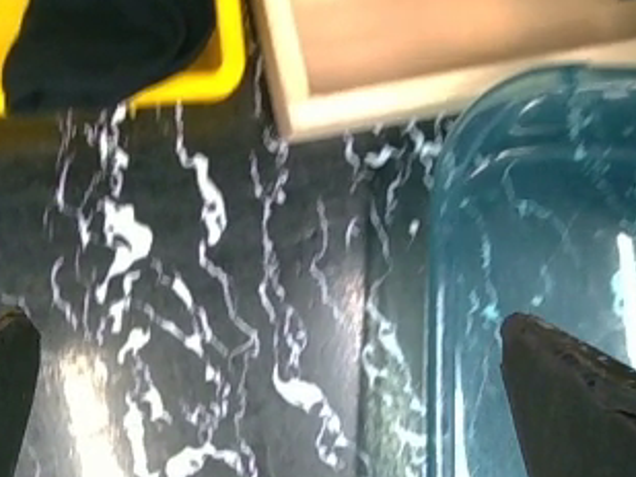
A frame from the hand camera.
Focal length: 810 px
**quick check: the surface at (476, 198) or the surface at (155, 62) closer to cam?**
Closer: the surface at (155, 62)

**Say which is more distant from the camera: the surface at (44, 58) or the surface at (79, 247).**
The surface at (79, 247) is further.

**depth of the surface at (194, 268)**
I'd estimate 18.7 inches.

